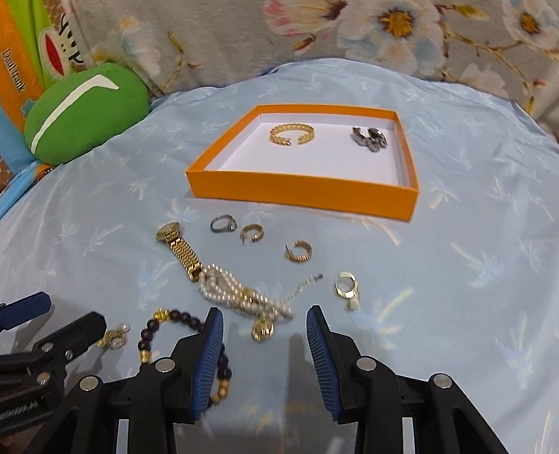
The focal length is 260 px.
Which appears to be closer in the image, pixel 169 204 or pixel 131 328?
pixel 131 328

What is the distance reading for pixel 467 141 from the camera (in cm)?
29.9

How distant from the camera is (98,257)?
8.06 inches

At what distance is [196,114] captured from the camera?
1.421ft

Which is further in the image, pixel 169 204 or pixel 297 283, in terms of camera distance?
pixel 169 204

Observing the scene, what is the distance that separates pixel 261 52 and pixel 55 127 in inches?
20.02

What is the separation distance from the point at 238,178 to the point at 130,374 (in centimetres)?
17.4

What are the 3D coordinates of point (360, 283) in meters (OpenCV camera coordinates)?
(0.053, 0.035, 0.162)

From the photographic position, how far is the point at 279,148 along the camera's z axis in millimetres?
317

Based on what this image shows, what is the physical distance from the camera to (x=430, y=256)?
0.172m

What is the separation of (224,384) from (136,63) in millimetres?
727

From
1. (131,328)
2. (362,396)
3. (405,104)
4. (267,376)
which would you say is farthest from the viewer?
(405,104)

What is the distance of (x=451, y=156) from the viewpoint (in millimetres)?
281

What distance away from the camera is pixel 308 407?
0.108 meters

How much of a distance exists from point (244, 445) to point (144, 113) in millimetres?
683

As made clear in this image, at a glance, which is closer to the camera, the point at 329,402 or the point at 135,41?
the point at 329,402

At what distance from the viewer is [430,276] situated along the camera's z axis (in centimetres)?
15.8

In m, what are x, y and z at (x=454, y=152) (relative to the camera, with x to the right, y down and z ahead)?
(0.237, -0.106, 0.288)

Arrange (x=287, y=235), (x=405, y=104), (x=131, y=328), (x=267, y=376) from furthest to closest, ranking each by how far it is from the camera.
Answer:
(x=405, y=104)
(x=287, y=235)
(x=131, y=328)
(x=267, y=376)

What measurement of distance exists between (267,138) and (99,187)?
0.255 meters

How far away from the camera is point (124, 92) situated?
509 mm

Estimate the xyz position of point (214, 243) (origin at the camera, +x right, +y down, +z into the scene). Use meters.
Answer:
(-0.051, 0.013, 0.203)

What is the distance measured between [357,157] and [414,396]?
0.263m
